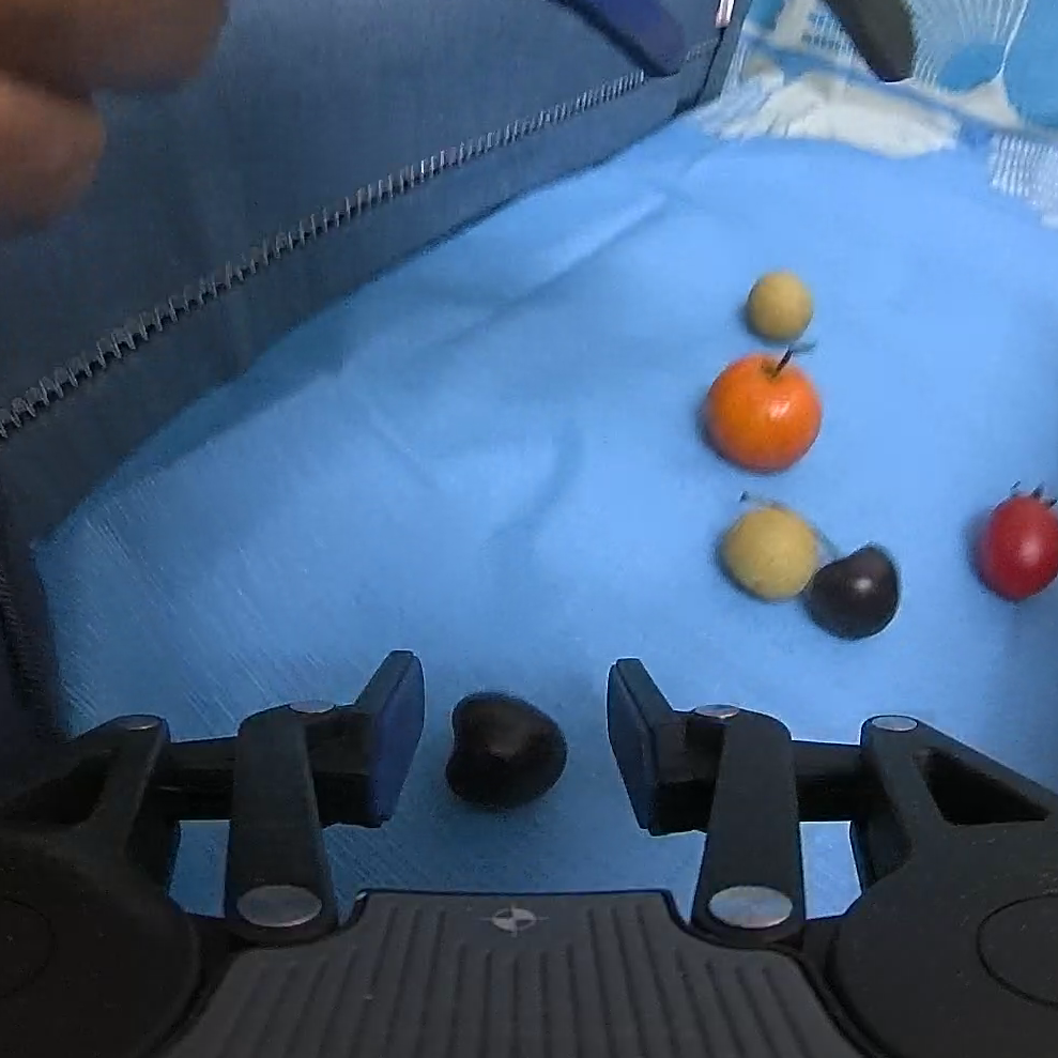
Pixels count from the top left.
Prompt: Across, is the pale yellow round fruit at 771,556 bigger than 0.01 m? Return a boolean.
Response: true

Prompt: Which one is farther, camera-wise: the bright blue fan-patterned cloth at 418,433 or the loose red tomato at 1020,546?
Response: the bright blue fan-patterned cloth

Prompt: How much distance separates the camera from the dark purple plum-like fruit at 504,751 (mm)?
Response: about 161 mm

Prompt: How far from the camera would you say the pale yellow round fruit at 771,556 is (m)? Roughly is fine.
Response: about 0.22 m

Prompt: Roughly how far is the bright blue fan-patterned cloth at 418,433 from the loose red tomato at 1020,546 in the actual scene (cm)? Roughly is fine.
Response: about 20 cm

